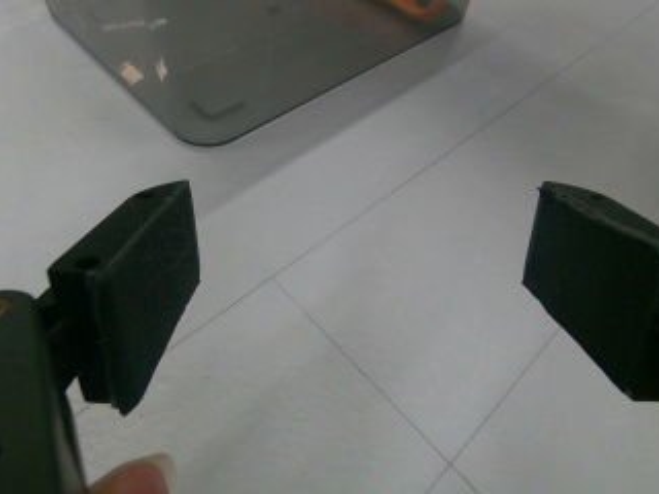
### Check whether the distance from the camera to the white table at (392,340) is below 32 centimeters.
Yes

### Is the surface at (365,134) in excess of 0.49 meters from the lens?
No

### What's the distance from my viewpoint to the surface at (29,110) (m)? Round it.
Somewhere near 0.22 meters.

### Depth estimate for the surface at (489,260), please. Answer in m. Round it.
Close to 0.20 meters.

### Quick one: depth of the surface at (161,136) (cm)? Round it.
I'd estimate 22 centimeters.

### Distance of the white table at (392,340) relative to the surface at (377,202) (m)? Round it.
About 0.07 meters.

